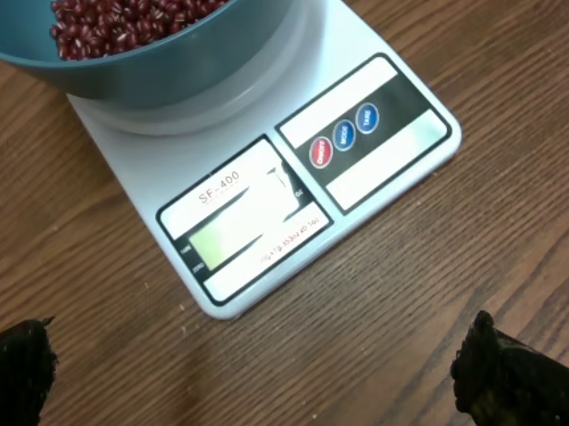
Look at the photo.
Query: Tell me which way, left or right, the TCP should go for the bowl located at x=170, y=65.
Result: Left, as far as I can tell.
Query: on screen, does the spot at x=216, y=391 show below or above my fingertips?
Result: The spot at x=216, y=391 appears below the fingertips in the picture.
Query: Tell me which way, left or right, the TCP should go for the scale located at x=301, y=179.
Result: Right, as far as I can tell.
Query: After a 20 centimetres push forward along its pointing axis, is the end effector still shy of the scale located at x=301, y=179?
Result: No.
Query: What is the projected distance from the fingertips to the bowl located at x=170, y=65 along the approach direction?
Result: Still 9 centimetres.
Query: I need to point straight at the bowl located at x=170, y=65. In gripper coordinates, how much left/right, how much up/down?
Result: Move the gripper 3 centimetres to the left and 5 centimetres up.
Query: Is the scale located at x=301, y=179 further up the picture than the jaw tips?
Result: Yes.
